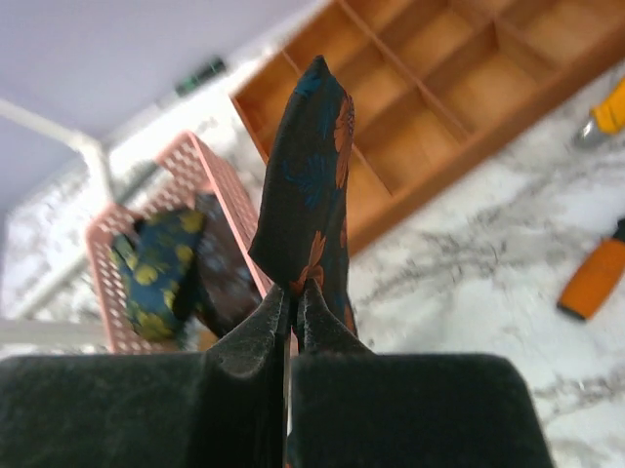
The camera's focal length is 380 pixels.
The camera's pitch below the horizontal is 57 deg.
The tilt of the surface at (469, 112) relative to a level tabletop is 1 deg.
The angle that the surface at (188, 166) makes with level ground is 85 deg.
